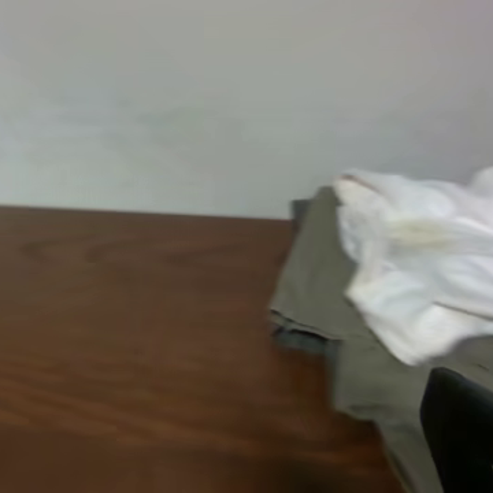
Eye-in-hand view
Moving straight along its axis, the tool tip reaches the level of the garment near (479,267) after 0.235 m.
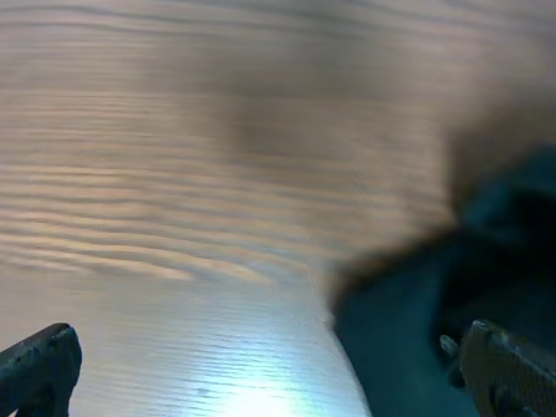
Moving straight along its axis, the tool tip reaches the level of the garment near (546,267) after 0.160 m.
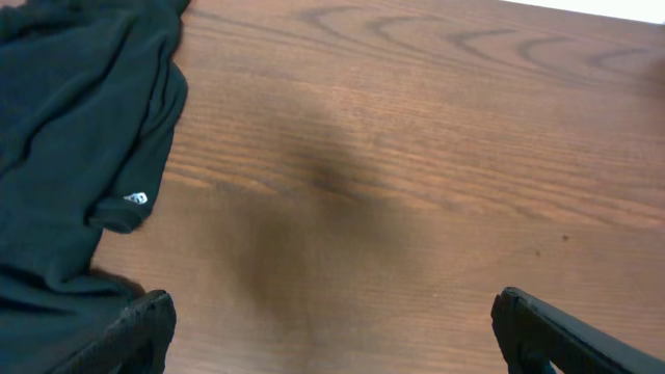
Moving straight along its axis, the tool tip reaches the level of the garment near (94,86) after 0.256 m.
